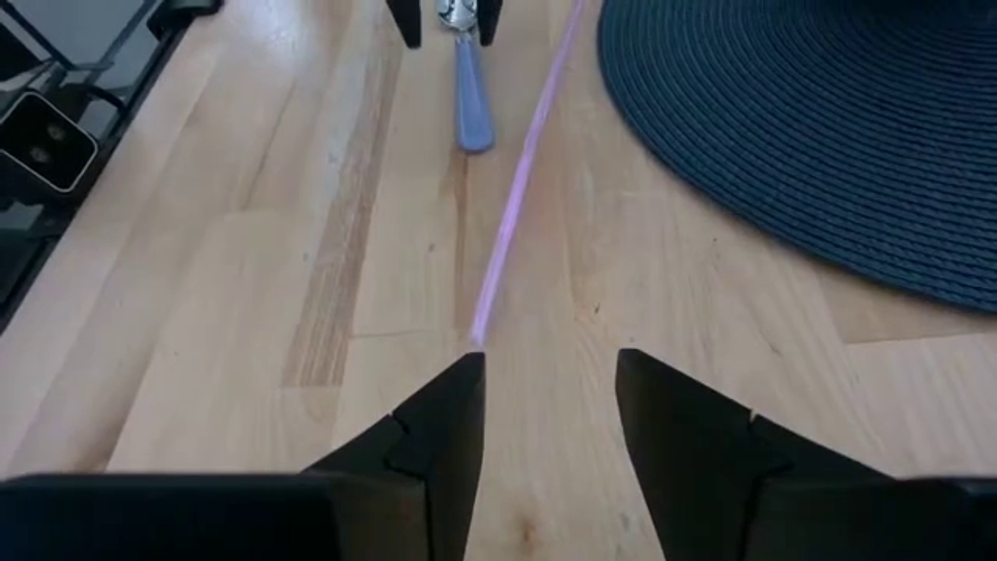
How much approach distance remains between the fingertips and the thin pink straw?
Options: 5 inches | 3 inches | 20 inches | 10 inches
Answer: 5 inches
How far do I shift left or right to line up with the blue handle?
Options: 1 inch to the right | 1 inch to the left
Answer: 1 inch to the left
how much further does the gripper need to advance to be level with the blue handle
Options: 74 inches | 16 inches | 7 inches | 34 inches
Answer: 7 inches
